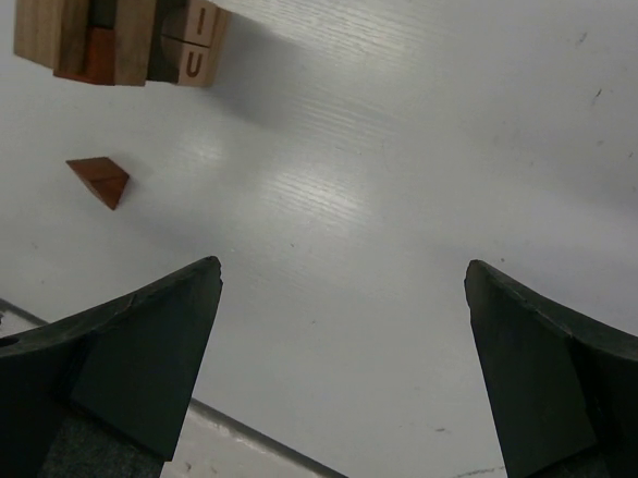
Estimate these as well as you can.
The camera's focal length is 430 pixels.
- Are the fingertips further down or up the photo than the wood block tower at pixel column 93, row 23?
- The fingertips are further down in the photo.
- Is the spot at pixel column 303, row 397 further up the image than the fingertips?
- No.
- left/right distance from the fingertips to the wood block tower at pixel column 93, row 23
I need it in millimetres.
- It comes to 134 millimetres to the left.
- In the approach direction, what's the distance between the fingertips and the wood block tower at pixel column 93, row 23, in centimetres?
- Approx. 13.5 centimetres.
